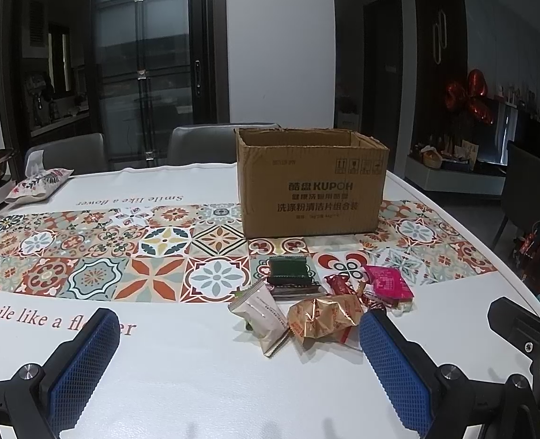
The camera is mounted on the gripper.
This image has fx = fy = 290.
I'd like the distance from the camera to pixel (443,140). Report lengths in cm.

Roughly 243.7 cm from the viewpoint.

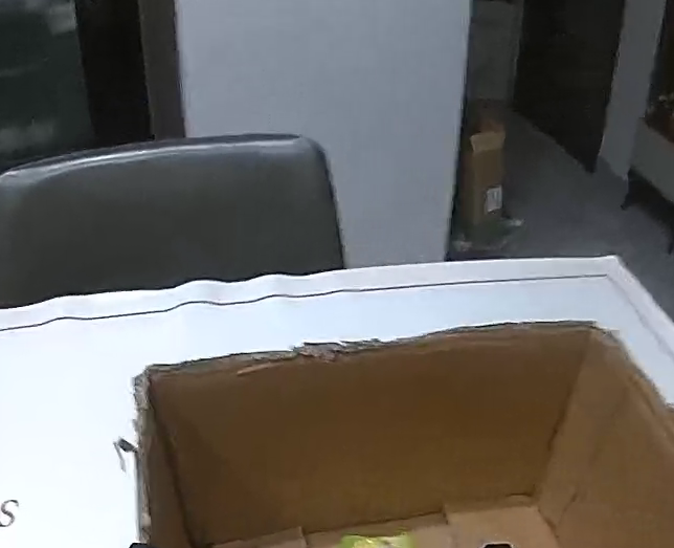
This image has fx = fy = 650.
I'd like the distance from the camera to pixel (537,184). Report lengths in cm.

Roughly 261.6 cm from the viewpoint.

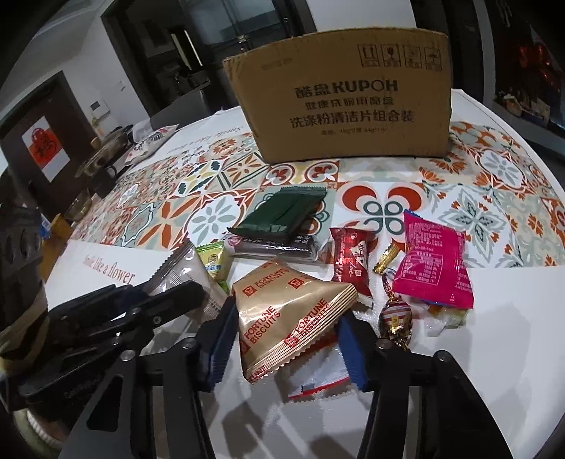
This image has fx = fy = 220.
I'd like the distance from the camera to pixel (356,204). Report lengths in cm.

Roughly 19.1 cm from the viewpoint.

